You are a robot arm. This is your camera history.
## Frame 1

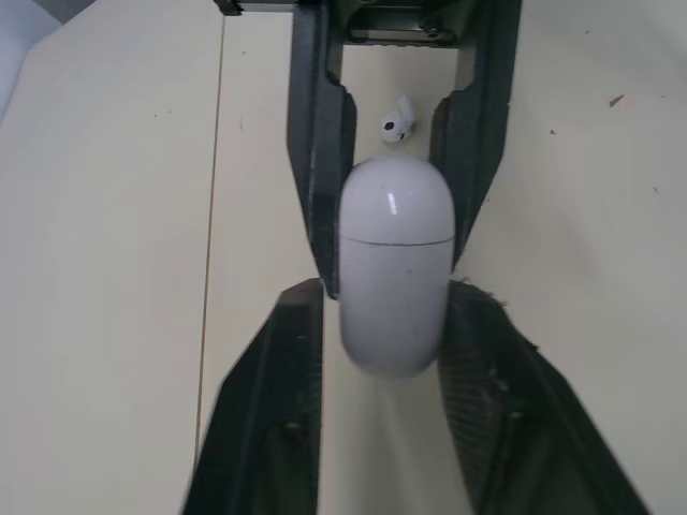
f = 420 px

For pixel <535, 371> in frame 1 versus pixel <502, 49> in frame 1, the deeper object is pixel <502, 49> in frame 1.
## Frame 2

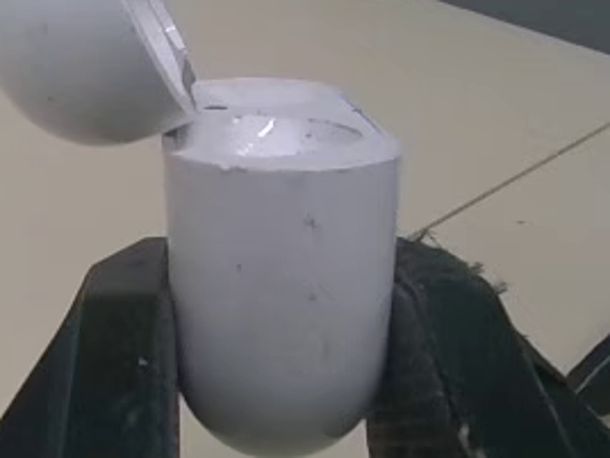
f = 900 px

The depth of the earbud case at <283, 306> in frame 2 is 74 millimetres.
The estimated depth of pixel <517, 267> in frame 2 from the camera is 374 millimetres.
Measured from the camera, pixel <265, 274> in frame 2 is 73 millimetres away.
